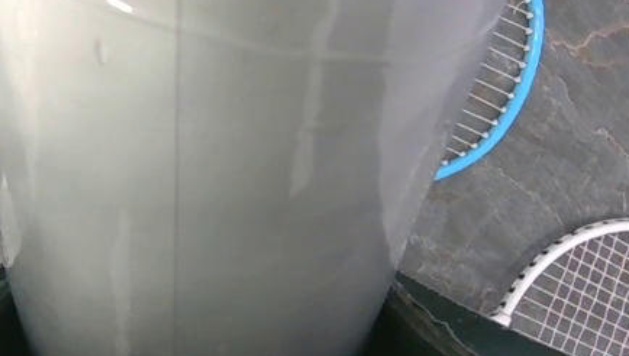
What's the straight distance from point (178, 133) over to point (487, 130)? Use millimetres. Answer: 331 mm
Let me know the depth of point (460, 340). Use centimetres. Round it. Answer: 9 cm
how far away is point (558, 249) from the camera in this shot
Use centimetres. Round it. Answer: 39 cm
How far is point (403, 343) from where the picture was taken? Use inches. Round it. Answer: 4 in
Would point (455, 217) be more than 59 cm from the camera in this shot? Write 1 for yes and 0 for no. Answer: 0
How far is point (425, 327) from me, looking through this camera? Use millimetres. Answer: 95 mm
